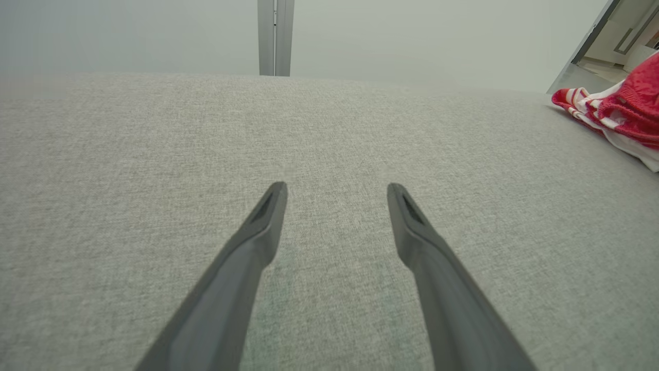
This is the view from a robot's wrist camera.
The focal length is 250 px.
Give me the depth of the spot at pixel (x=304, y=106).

0.244 meters

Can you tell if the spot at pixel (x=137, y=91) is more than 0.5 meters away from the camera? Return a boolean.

false

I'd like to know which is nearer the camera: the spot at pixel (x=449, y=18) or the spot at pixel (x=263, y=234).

the spot at pixel (x=263, y=234)

